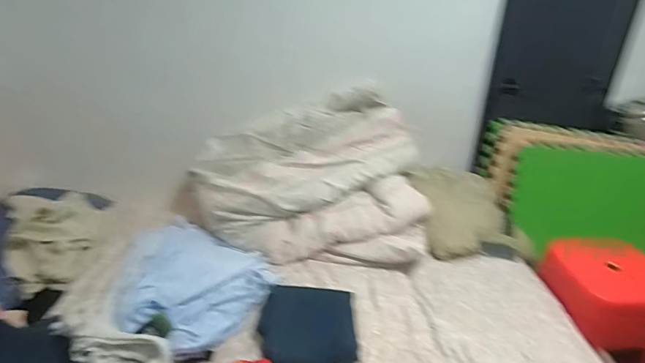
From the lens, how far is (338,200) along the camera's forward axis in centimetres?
141.5

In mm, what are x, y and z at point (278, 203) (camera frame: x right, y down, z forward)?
(-141, 70, 1345)

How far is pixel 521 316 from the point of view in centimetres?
119.2

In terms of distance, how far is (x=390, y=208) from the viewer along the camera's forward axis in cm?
143.5

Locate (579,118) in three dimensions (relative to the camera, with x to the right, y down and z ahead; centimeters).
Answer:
(106.0, -25.8, 171.5)

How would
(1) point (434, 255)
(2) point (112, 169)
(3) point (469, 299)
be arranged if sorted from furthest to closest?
(2) point (112, 169)
(1) point (434, 255)
(3) point (469, 299)

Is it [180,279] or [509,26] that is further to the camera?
[509,26]

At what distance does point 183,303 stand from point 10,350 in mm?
393

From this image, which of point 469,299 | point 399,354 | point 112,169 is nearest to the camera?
point 399,354

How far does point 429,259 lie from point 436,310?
21.2cm

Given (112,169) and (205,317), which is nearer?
(205,317)

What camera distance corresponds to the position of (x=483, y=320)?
1196 millimetres

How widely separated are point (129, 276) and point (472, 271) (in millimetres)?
1051

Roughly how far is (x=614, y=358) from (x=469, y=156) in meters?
0.877

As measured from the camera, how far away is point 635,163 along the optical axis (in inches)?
58.59

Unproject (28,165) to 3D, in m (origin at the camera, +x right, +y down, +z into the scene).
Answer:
(-0.970, -0.054, 1.371)

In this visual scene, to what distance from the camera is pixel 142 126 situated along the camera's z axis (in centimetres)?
159.9

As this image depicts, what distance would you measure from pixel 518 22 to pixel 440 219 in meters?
0.799

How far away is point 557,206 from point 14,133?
6.385 feet

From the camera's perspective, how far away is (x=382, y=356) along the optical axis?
1088 millimetres

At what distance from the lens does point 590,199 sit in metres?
1.603

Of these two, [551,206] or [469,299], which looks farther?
[551,206]

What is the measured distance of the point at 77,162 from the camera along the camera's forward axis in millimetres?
1463
